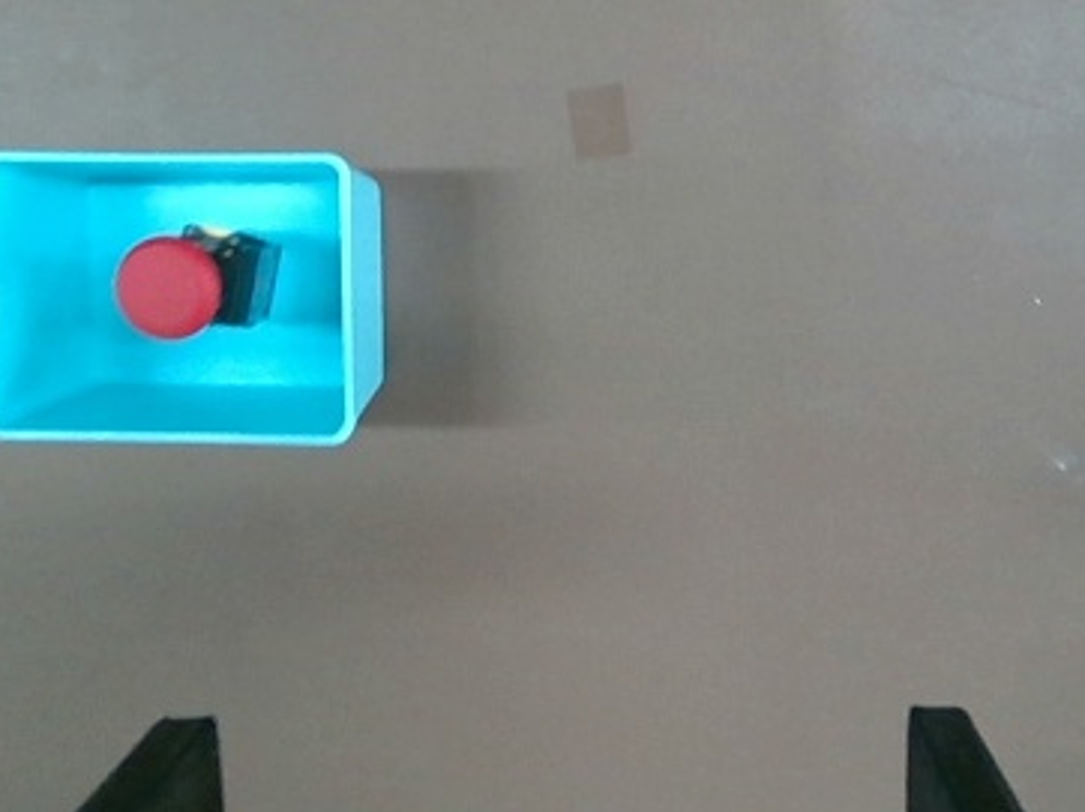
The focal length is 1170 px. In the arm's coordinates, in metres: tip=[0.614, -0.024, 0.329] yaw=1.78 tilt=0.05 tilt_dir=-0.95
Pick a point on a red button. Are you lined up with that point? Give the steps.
Red button: at (166, 280)
Going straight down, the gripper lands at: (654, 362)
Gap right in the image ≈ -0.173 m
Gap up in the image ≈ 0.045 m
Image right, in the arm's axes = (cos(yaw), sin(yaw)) = (cos(1.78), sin(1.78)) = (-0.208, 0.978)
Image up, in the arm's axes = (-sin(yaw), cos(yaw)) = (-0.978, -0.208)
Move = gap right × image right + gap up × image up = -0.173 × (-0.208, 0.978) + 0.045 × (-0.978, -0.208) = (-0.008, -0.179) m
New position = tip + move = (0.614, -0.024) + (-0.008, -0.179) = (0.606, -0.203) m
Length of the move = √((-0.008)² + (-0.179)²) = 0.179 m
Lined up (within 0.02 m)? 0.179 ≥ 0.02, so no
